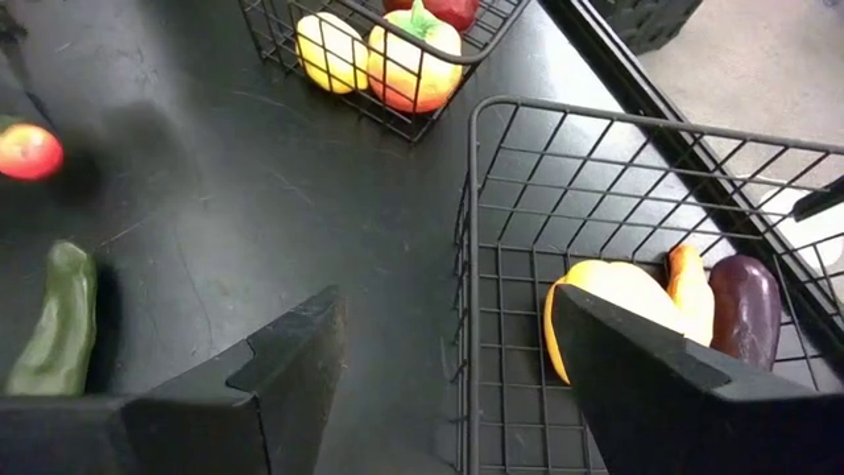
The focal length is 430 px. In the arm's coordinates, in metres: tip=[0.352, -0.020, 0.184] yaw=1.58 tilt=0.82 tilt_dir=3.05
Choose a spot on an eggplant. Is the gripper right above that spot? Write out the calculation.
Eggplant: at (743, 283)
Spot straight below the gripper: (402, 393)
Offset right in the image ≈ 0.242 m
Offset up in the image ≈ 0.075 m
Image right, in the arm's axes = (cos(yaw), sin(yaw)) = (cos(1.58), sin(1.58)) = (-0.009, 1.000)
Image up, in the arm's axes = (-sin(yaw), cos(yaw)) = (-1.000, -0.009)
Move = offset right × image right + offset up × image up = 0.242 × (-0.009, 1.000) + 0.075 × (-1.000, -0.009) = (-0.077, 0.241) m
New position = tip + move = (0.352, -0.020) + (-0.077, 0.241) = (0.275, 0.221) m
Length of the move = √((-0.077)² + 0.241²) = 0.253 m
Lined up (within 0.02 m)? 0.253 ≥ 0.02, so no
